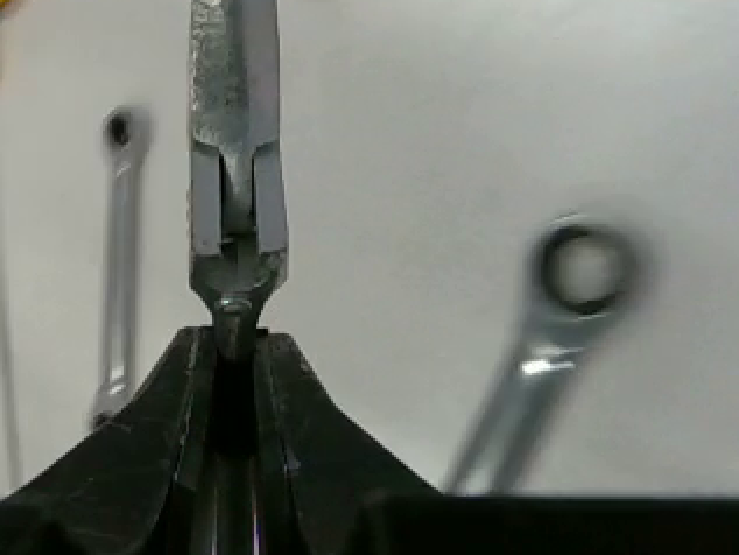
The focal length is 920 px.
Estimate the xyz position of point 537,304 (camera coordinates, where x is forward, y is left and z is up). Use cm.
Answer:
(27.6, -4.7, -0.7)

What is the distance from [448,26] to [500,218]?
0.062m

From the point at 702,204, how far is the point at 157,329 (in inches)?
7.73

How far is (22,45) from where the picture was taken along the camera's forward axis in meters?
0.377

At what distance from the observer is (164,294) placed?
34.6 cm

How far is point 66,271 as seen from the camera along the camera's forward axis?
370 mm

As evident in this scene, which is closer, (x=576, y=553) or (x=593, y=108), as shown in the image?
(x=576, y=553)

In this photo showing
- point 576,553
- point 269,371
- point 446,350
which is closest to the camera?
point 576,553

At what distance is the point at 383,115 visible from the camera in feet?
0.985

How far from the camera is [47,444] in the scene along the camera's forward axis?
38.0 cm

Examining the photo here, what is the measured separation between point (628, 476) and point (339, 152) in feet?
0.432

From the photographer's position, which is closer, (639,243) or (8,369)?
(639,243)

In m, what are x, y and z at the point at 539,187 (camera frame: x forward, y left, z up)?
(0.278, -0.049, 0.027)

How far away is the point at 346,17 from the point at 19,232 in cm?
17.7

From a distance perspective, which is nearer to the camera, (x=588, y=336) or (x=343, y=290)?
(x=588, y=336)

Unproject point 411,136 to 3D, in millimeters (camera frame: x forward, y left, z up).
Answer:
(296, -13, 45)

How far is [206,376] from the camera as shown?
0.121 metres

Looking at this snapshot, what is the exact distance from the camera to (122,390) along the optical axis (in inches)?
14.05

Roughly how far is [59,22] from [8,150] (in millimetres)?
61

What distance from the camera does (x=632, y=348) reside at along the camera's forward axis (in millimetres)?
269

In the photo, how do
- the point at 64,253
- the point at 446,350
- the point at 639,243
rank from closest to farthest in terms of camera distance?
the point at 639,243 → the point at 446,350 → the point at 64,253

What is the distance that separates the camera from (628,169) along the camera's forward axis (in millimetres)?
267

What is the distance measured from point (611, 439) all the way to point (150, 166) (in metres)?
0.190
